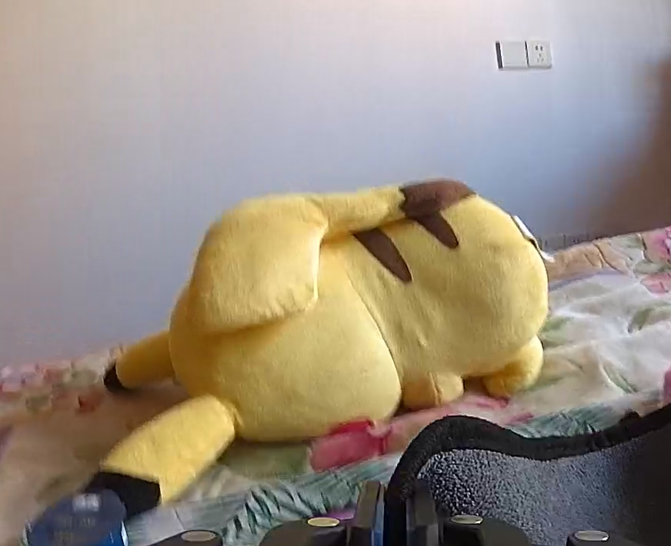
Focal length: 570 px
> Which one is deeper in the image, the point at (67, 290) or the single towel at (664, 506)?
The point at (67, 290).
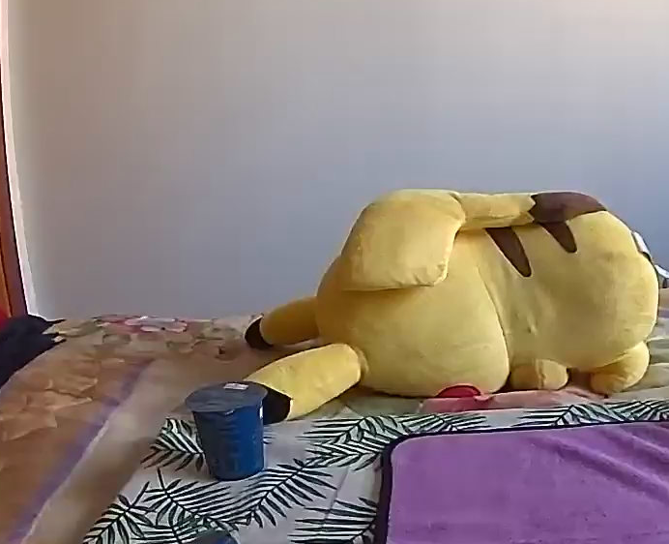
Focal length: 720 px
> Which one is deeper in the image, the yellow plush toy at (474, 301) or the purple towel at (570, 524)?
The yellow plush toy.
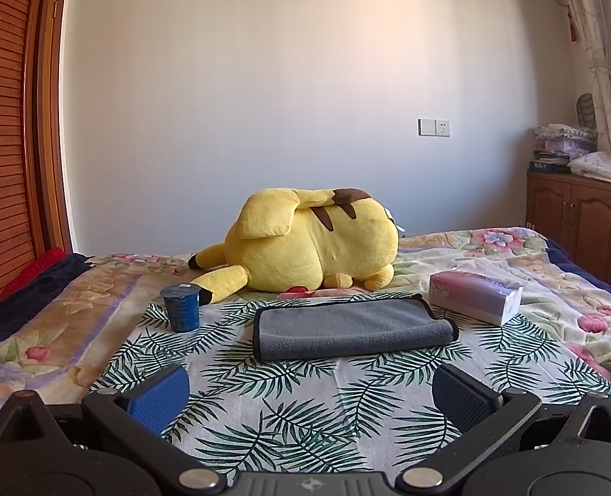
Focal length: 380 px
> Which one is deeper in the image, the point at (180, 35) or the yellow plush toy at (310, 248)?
The point at (180, 35).
